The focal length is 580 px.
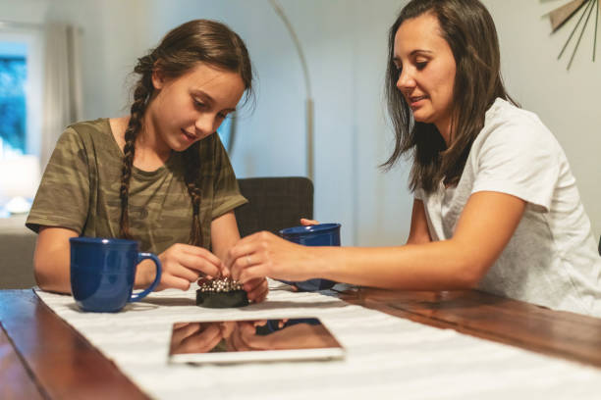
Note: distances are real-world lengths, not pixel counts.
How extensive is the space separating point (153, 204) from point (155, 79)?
0.29 metres

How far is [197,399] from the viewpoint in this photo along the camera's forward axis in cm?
46

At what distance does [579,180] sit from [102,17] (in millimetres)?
5441

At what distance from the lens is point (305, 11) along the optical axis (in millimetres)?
3441

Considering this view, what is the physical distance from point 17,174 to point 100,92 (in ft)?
3.99

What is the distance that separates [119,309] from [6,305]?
24 centimetres

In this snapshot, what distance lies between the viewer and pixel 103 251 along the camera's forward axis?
81 centimetres

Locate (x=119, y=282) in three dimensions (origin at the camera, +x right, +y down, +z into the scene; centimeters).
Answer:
(-25, 12, 82)

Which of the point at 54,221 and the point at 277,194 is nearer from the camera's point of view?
the point at 54,221

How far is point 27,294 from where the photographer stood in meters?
1.05

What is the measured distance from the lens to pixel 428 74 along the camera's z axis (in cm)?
120

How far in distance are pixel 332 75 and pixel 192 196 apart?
1.93 meters

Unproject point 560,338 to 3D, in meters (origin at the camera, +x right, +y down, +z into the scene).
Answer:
(0.29, 0.16, 0.65)

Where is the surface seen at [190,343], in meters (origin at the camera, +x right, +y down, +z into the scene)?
(-0.12, 0.15, 0.62)

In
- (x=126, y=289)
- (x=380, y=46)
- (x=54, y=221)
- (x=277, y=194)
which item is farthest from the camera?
(x=380, y=46)

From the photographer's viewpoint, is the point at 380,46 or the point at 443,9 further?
the point at 380,46

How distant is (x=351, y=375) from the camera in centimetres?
52

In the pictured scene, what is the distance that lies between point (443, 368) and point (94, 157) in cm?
98

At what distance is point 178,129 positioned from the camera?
1296 millimetres

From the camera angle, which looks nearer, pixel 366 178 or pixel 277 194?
pixel 277 194

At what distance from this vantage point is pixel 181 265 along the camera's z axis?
3.09ft

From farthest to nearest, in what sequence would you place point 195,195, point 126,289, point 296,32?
1. point 296,32
2. point 195,195
3. point 126,289

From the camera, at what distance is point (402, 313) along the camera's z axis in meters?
0.82
